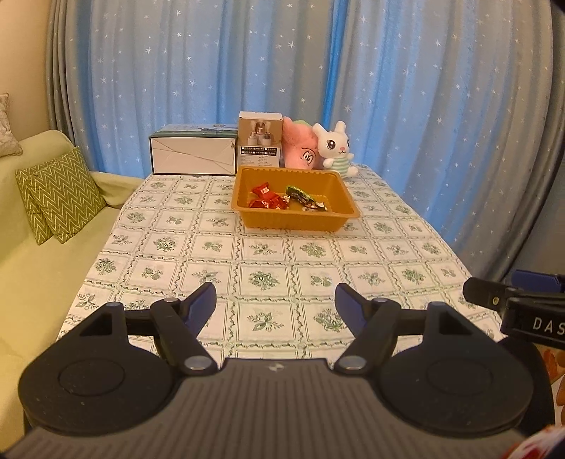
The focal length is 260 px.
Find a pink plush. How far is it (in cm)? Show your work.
Position in the image: (299, 137)
Edge pixels: (281, 143), (317, 143)
Span in pixels = 317 - 281 = 36 px
Real span ~ 11.4 cm
Distance from the camera = focal length * real span / span in pixels = 260 * 11.4 / 36 = 82.3 cm
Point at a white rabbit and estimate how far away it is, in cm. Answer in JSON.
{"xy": [332, 144], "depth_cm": 77.8}
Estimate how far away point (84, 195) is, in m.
1.061
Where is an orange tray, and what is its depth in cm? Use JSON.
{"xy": [326, 187], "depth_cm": 71.5}
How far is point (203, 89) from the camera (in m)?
0.985
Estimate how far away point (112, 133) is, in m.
1.160
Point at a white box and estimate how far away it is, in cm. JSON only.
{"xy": [181, 149], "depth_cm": 74.4}
